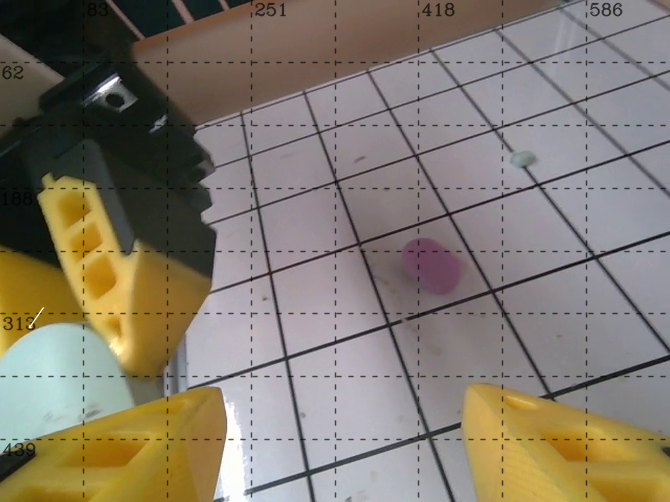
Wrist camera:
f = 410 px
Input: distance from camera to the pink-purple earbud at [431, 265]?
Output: Estimated at 40.0 centimetres.
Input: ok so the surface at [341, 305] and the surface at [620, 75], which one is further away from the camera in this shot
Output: The surface at [620, 75], I'd say.
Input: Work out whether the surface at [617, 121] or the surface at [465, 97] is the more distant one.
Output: The surface at [465, 97] is more distant.
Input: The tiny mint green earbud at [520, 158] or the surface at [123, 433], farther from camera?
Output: The tiny mint green earbud at [520, 158] is the farther one.
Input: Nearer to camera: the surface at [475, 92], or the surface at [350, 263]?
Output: The surface at [350, 263] sits closer.
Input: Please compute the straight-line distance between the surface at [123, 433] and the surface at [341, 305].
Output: About 33.7 centimetres apart.
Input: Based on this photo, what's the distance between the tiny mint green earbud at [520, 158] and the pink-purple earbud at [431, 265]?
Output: Close to 17.0 centimetres.
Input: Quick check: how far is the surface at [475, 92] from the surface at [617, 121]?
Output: It comes to 16.7 centimetres.
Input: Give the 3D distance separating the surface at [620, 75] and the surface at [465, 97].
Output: Around 18.5 centimetres.
